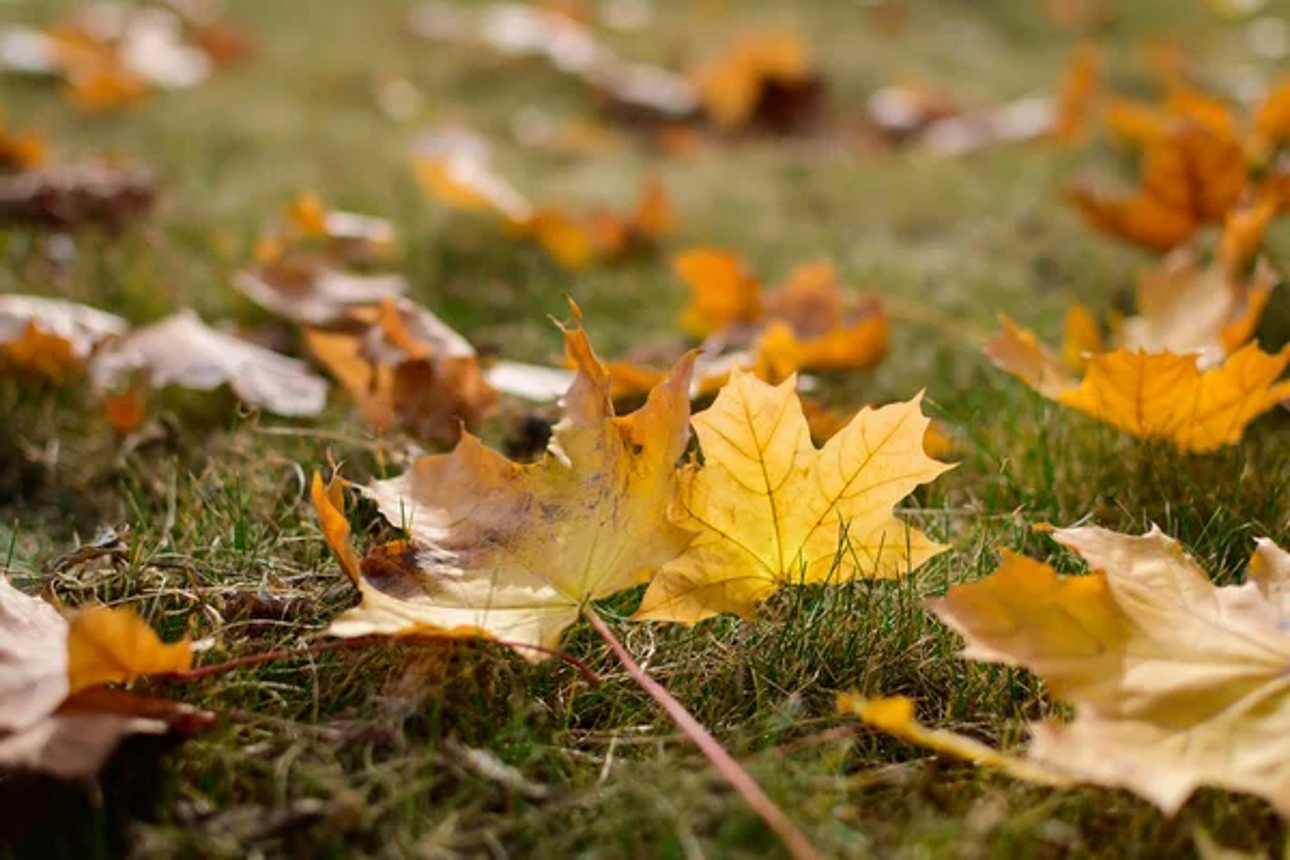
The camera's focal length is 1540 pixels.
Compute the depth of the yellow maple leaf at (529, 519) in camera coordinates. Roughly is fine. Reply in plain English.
That's 41 cm.

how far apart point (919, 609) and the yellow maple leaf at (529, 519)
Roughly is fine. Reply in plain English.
My estimate is 11 cm.

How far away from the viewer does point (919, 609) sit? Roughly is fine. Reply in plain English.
Somewhere near 41 cm.

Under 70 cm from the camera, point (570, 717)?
yes

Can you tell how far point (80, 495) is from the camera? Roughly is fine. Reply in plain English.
Estimated at 53 cm.

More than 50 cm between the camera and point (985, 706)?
no

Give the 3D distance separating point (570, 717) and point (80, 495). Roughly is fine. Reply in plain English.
Around 23 cm, point to point.

